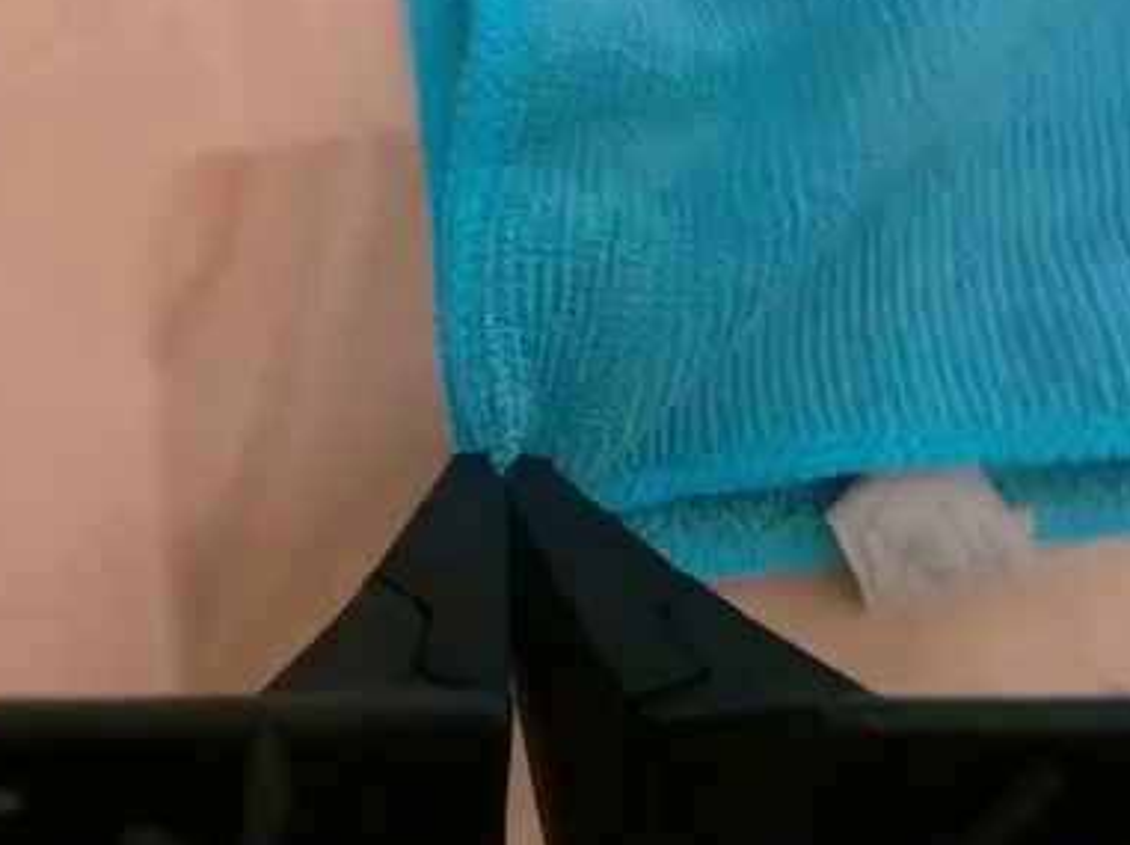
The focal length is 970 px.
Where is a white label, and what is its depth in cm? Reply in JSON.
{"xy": [929, 532], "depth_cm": 11.4}
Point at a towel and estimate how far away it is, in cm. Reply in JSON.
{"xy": [897, 60], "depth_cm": 12.1}
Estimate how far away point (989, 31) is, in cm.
12.1
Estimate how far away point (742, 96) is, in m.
0.123
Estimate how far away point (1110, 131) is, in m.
0.120
